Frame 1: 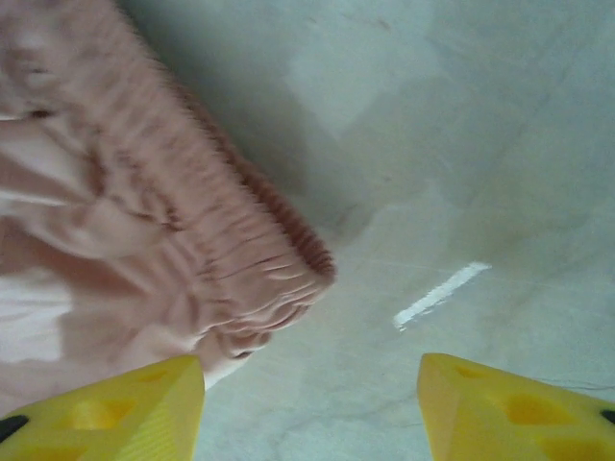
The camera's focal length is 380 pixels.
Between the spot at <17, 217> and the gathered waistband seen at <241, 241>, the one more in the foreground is the gathered waistband seen at <241, 241>.
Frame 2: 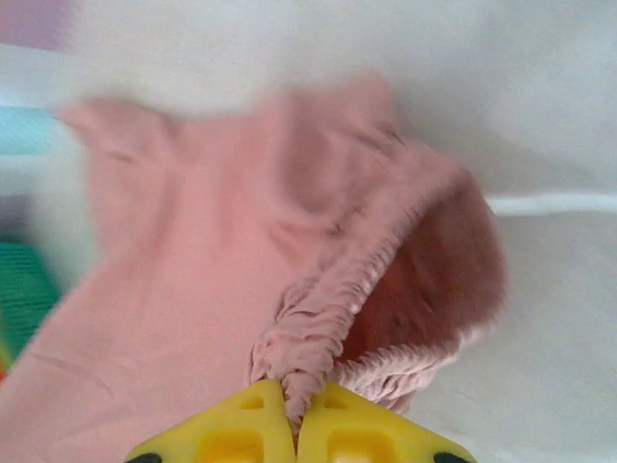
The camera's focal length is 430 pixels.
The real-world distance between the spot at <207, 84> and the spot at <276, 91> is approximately 0.079 m.
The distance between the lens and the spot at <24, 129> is 0.572 m.
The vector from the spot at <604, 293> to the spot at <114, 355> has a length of 0.370 m.
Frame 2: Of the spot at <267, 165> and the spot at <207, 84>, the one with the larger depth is the spot at <207, 84>.
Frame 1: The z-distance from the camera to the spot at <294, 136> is 0.110 m.
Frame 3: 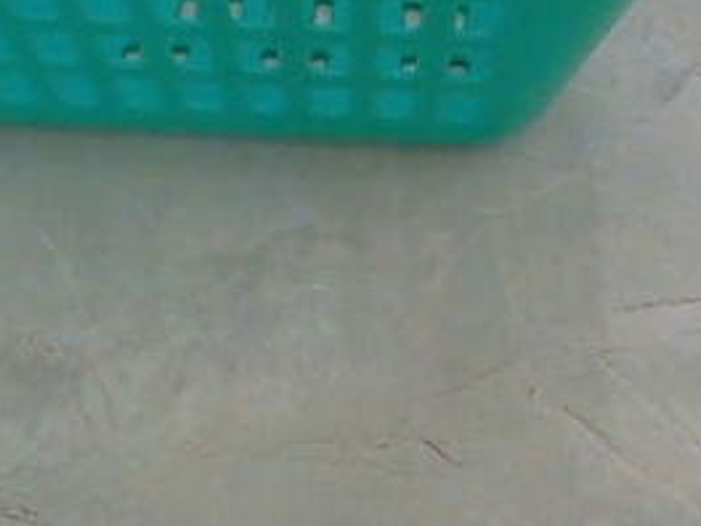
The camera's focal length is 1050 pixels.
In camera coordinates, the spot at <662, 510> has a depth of 0.155 m.
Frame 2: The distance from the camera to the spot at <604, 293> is 0.195 m.
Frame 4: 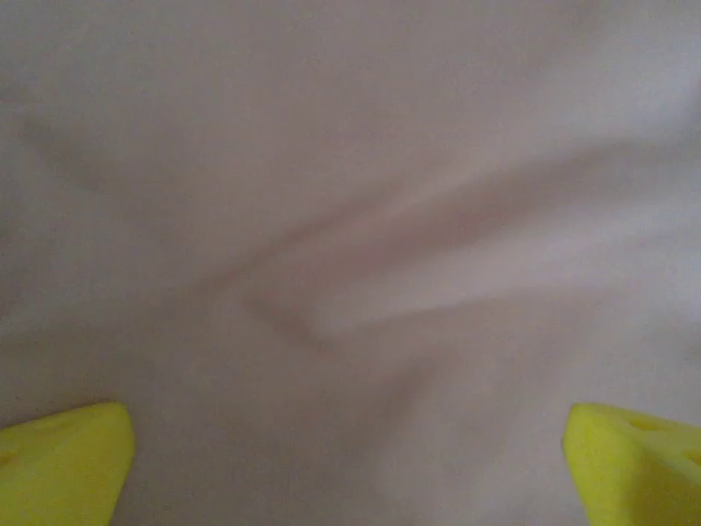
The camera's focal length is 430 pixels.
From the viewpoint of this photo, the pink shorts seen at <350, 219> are 0.128 m away.
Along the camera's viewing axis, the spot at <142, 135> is 0.101 m out.
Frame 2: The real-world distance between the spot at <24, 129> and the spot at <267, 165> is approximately 0.479 m.
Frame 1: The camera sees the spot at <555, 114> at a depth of 0.081 m.
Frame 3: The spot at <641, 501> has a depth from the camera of 0.156 m.
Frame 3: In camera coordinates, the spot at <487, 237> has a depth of 0.180 m.
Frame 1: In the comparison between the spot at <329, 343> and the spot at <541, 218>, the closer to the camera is the spot at <541, 218>.
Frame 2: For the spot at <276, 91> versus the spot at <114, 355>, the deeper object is the spot at <114, 355>.
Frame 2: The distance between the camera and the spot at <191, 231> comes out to 0.351 m.
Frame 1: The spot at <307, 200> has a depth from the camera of 0.119 m.
